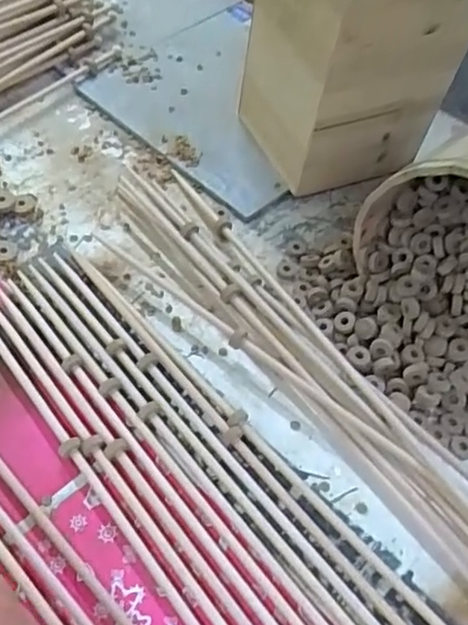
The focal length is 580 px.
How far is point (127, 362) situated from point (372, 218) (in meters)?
0.34

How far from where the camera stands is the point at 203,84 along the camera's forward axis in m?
0.98

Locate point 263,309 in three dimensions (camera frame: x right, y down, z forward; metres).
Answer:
(0.035, -0.002, 0.706)

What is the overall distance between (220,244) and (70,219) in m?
0.21

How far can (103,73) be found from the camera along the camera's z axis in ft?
3.19

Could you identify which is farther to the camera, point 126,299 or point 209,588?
point 126,299

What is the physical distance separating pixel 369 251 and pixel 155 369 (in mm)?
293

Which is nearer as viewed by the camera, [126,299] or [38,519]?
[38,519]

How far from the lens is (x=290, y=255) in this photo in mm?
784

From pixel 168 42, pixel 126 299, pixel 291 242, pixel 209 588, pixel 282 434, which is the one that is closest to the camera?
pixel 209 588

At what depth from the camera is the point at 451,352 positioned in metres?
0.68

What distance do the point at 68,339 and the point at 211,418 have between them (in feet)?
0.64

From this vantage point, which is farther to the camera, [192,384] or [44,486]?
[192,384]

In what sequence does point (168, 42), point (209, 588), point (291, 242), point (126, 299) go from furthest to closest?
point (168, 42) → point (291, 242) → point (126, 299) → point (209, 588)

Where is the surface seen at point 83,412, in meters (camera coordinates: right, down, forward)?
(-0.164, 0.110, 0.612)

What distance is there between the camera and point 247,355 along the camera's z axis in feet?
2.21

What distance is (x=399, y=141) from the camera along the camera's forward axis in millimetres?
834

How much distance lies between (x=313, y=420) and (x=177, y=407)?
0.497 ft

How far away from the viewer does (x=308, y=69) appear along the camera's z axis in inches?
32.73

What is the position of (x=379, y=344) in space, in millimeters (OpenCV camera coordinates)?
(164, 38, 676)

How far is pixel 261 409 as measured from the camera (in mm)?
654

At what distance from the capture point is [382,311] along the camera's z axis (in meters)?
0.70

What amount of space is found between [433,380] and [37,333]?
455 mm
